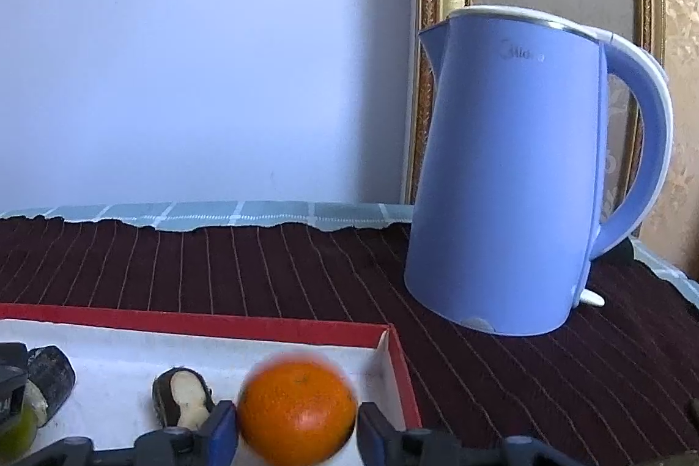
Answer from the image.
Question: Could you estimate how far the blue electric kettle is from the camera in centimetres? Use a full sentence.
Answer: Measured from the camera, the blue electric kettle is 27.2 cm away.

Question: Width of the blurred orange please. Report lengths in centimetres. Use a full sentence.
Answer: In reality, the blurred orange is 3.4 cm wide.

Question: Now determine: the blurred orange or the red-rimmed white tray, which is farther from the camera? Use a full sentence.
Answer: Between the blurred orange and the red-rimmed white tray, the more distant from the lens is the red-rimmed white tray.

